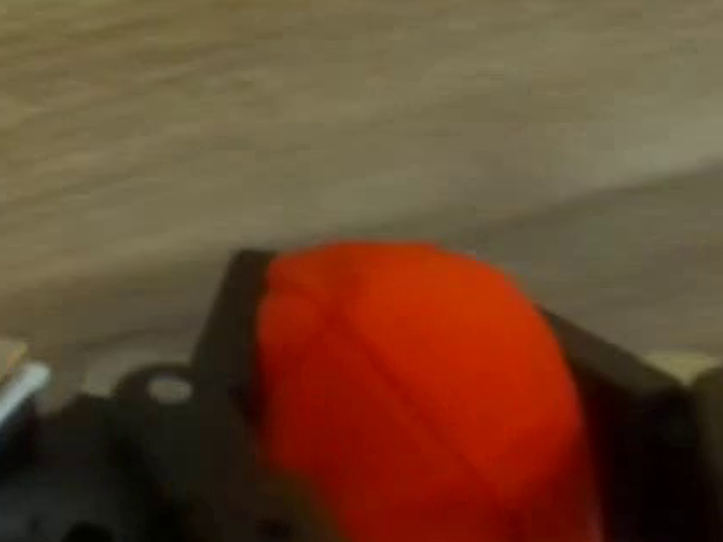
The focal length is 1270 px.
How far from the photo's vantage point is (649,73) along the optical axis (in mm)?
256

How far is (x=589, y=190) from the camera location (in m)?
0.27

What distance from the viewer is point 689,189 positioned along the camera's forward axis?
271mm

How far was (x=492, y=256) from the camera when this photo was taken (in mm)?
272

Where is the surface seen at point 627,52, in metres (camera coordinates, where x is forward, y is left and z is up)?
(0.253, -0.050, 0.042)

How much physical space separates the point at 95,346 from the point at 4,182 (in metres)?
0.04

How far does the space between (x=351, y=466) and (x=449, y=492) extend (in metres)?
0.01

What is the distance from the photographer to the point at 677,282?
284 mm

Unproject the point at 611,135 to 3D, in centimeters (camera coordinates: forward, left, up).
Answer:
(26.2, -4.9, 2.7)

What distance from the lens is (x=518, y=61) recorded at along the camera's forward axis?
0.25 m

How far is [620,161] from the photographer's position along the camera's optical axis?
26.5 cm

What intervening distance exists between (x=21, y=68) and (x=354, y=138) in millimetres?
67

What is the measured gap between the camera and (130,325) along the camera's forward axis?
26.7 cm

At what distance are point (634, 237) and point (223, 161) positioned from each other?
0.09 m

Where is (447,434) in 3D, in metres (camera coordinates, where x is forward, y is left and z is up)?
(0.134, -0.008, -0.017)

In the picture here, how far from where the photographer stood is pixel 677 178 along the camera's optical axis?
27.0cm

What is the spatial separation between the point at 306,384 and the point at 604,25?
0.14m
